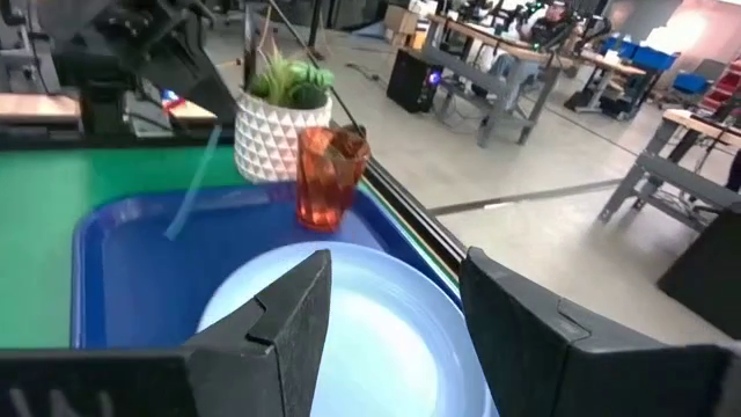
the translucent red cup max extent - 13.4 centimetres.
the plate depth value - 34.7 centimetres.
real distance the plate at x=400, y=368 to the tray at x=147, y=278 - 25.9 centimetres.
distance camera to the tray at x=147, y=278 - 36.6 centimetres.
grip width for the translucent red cup - 7.6 centimetres.
distance from camera to the translucent red cup - 47.9 centimetres.
